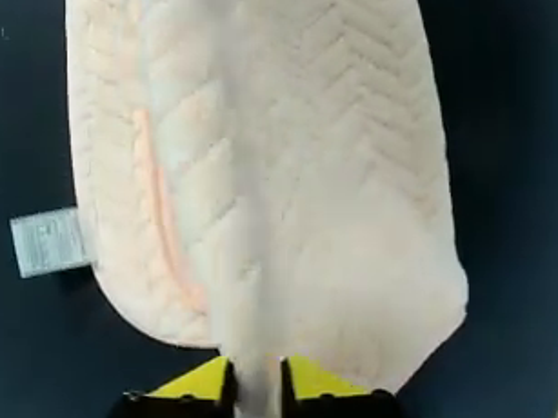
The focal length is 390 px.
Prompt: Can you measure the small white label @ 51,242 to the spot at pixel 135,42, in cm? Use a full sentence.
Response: The actual distance between the small white label @ 51,242 and the spot at pixel 135,42 is close to 11.7 cm.

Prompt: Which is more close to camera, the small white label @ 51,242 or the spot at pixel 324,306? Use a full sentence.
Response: The nearer to the camera, of the small white label @ 51,242 and the spot at pixel 324,306, is the spot at pixel 324,306.

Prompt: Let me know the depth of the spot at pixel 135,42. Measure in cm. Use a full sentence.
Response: The spot at pixel 135,42 lies at roughly 15.8 cm from the camera.

